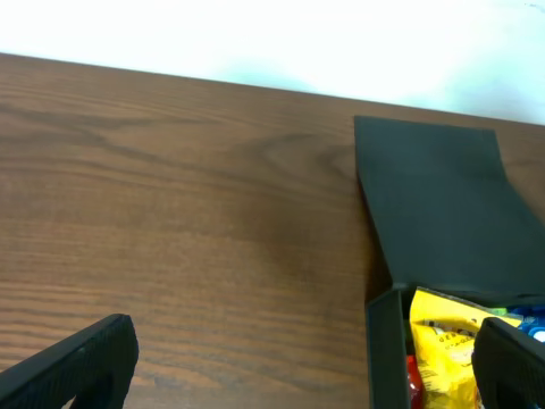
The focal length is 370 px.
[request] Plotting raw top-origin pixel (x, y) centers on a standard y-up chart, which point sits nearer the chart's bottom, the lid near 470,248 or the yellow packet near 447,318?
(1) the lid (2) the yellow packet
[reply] (1)
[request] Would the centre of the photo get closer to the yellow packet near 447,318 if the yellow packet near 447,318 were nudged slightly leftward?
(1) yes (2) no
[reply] (1)
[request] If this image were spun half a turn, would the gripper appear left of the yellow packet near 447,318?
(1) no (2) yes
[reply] (1)
